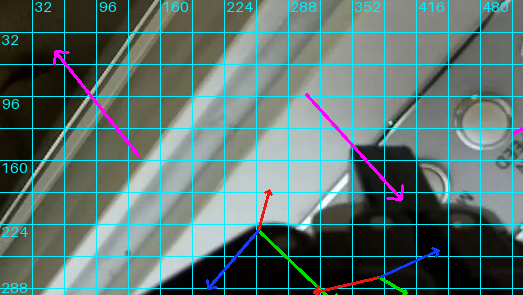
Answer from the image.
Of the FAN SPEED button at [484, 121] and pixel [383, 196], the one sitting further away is the FAN SPEED button at [484, 121].
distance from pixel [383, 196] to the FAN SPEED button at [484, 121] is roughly 6 centimetres
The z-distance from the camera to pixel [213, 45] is 22 centimetres.
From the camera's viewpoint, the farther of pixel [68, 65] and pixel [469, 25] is pixel [68, 65].
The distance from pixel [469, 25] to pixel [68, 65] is 95 centimetres.
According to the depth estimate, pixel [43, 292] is 25 centimetres from the camera.
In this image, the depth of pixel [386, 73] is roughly 19 centimetres.
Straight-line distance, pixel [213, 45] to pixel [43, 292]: 11 centimetres.
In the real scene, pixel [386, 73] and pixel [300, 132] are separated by 3 centimetres, point to point.
